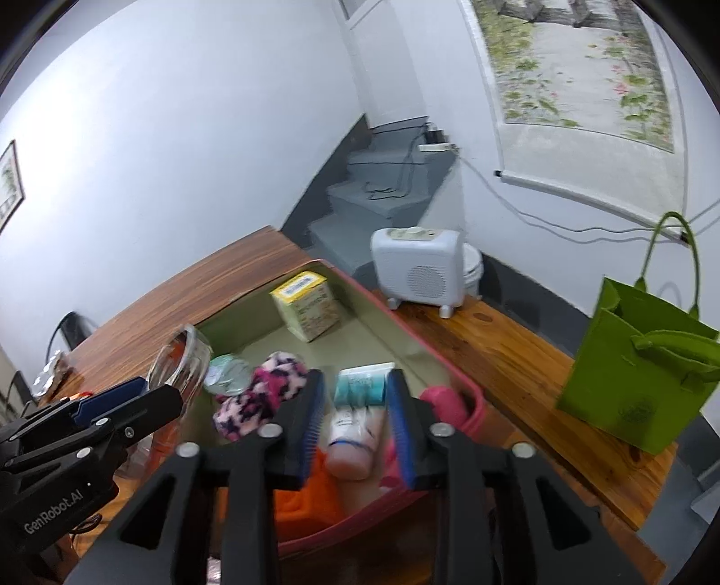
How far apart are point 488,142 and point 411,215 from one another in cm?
49.0

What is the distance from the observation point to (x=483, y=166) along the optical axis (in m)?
0.97

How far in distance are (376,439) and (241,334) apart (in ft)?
0.68

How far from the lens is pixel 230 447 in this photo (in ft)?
0.24

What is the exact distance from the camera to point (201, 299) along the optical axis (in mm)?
481

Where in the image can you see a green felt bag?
(640, 369)

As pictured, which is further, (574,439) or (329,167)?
(329,167)

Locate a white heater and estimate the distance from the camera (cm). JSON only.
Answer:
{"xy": [418, 270], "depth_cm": 67.4}

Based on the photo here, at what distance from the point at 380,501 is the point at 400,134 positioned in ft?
5.85

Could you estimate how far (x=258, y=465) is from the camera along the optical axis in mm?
63

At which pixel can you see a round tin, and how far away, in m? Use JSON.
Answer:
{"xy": [227, 374], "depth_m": 0.196}

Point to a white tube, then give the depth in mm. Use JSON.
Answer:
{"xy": [355, 432], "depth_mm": 160}

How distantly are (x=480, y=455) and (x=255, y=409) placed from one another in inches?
6.27

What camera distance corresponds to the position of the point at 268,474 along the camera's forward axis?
0.210 feet

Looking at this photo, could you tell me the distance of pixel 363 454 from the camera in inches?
5.86

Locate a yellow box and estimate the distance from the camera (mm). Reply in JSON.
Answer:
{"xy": [308, 309], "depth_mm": 267}

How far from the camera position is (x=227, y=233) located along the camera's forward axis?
173.1cm

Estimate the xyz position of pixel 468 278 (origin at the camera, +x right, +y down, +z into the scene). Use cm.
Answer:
(48.0, -12.0, 108.5)

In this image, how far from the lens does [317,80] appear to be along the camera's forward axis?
4.687 ft

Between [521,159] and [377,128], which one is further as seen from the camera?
[377,128]

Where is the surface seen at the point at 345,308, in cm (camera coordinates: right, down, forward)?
(-0.9, 0.1, 30.3)

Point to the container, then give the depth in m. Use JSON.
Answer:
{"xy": [401, 329], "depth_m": 0.183}

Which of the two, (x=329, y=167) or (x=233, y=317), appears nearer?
(x=233, y=317)
